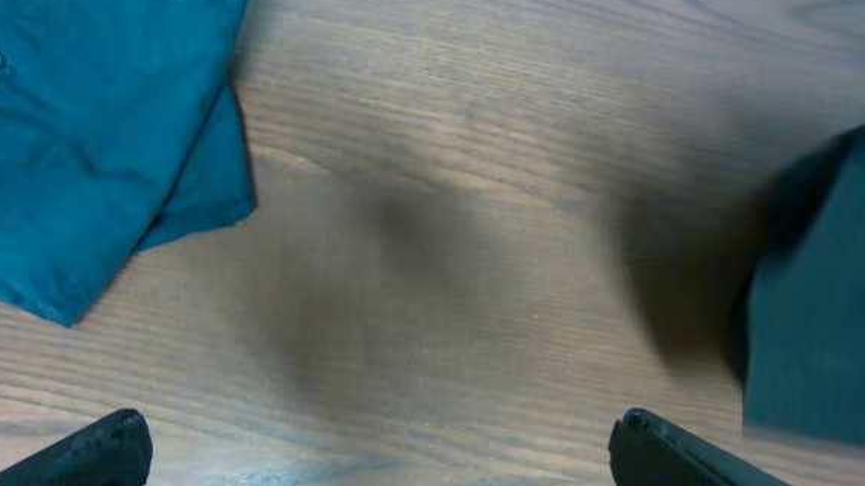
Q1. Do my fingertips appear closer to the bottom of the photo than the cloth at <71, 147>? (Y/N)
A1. Y.

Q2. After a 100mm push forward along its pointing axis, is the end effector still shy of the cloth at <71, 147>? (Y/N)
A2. Y.

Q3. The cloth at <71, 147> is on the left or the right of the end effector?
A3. The answer is left.

